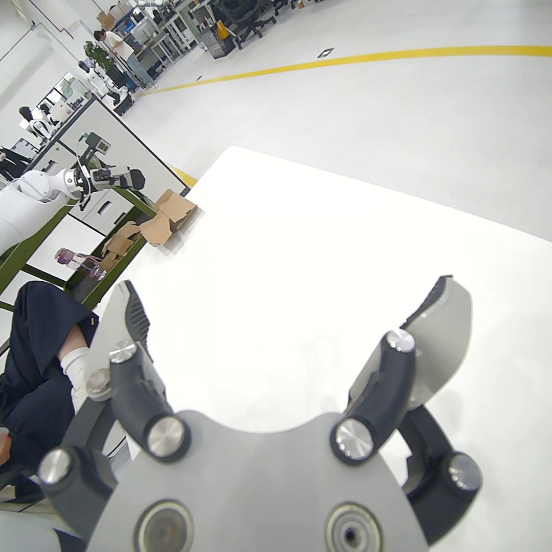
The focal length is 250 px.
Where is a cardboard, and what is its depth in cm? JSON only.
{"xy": [172, 207], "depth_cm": 64.3}
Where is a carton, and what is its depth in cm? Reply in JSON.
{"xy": [119, 244], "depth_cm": 103.2}
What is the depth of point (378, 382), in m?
0.07
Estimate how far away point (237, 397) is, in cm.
35.0
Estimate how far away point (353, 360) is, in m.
0.29
